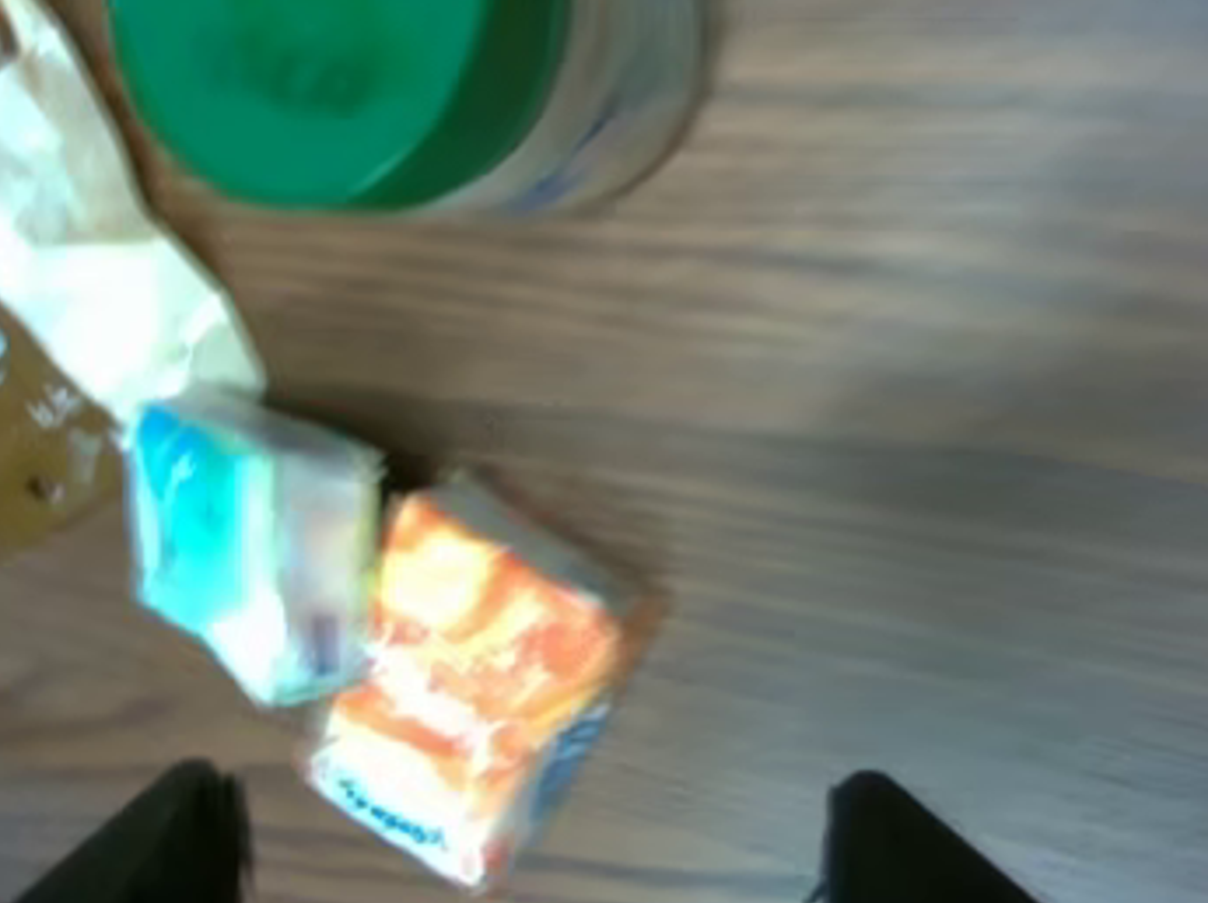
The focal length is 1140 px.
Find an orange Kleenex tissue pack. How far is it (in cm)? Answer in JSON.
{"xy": [456, 733], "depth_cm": 22.8}
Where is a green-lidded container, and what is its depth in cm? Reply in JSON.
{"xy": [411, 43], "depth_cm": 14.6}
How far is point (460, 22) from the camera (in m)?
0.142
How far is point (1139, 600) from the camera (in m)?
0.194
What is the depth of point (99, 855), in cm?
7.5
